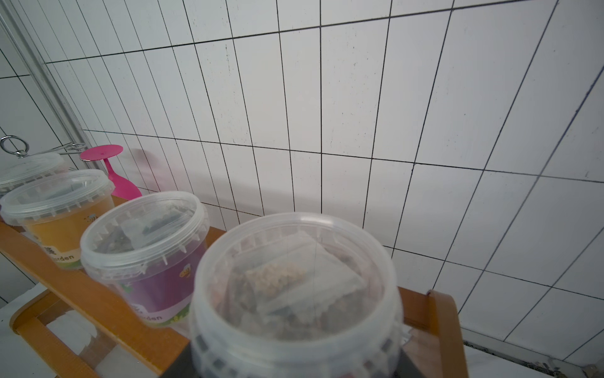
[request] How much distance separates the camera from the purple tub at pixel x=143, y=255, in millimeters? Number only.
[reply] 112
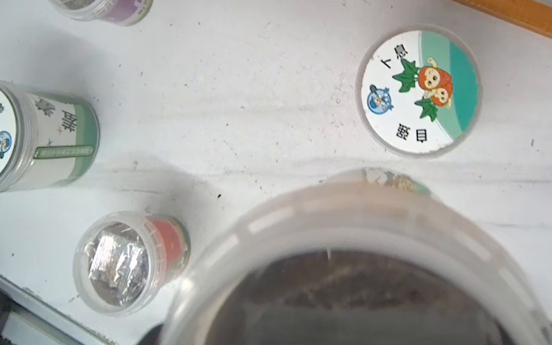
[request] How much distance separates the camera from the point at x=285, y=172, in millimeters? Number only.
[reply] 411
